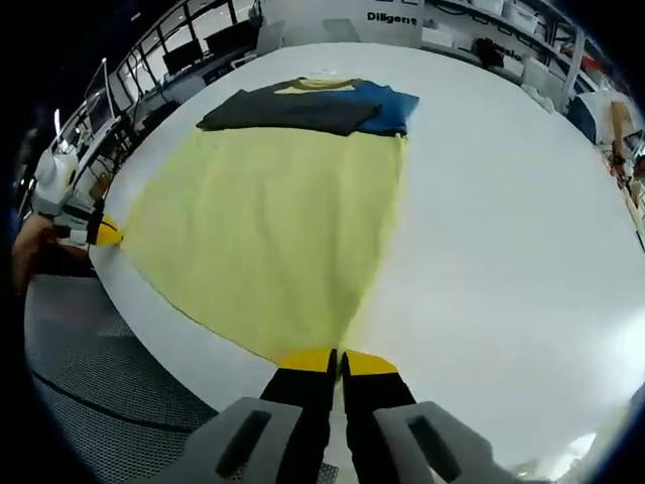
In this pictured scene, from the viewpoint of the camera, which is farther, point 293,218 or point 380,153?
point 380,153

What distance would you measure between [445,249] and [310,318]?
0.369 ft

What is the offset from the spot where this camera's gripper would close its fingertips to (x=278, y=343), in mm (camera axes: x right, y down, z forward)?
(-49, 5, 2)

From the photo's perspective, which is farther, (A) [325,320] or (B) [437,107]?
(B) [437,107]

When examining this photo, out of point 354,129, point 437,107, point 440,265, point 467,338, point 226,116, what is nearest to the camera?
point 467,338

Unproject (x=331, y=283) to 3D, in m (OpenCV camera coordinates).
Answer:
(-0.002, 0.021, 0.144)

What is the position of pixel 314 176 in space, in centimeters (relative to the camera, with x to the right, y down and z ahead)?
(-1.8, -7.1, 19.0)

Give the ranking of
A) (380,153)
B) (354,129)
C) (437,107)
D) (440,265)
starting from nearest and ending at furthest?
(440,265)
(380,153)
(354,129)
(437,107)

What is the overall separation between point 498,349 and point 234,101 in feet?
1.771

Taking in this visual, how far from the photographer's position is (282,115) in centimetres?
25.3

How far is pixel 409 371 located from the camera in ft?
0.379

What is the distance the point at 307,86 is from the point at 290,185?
27.2 centimetres

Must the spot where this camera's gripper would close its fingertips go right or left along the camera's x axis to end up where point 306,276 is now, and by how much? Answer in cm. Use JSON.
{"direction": "left", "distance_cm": 3.1}

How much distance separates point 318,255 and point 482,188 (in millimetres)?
179

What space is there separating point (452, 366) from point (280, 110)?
365 mm

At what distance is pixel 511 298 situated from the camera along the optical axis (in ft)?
0.410

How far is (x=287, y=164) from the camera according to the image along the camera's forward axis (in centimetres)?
20.1

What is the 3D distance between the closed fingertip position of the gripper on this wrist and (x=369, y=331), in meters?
0.012

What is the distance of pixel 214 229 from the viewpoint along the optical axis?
17.5 cm

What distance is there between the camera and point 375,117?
230 millimetres

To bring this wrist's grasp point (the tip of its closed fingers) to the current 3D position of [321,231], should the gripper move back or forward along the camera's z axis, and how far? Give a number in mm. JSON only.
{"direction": "forward", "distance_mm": 35}

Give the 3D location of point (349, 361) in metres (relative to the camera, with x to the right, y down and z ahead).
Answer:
(0.007, 0.054, 0.096)

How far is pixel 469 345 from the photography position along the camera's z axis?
117 mm

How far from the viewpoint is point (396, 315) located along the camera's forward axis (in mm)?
133

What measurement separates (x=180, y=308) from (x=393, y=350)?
174 millimetres

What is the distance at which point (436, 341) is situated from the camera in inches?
4.79

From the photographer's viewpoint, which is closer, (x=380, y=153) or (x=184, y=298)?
(x=184, y=298)
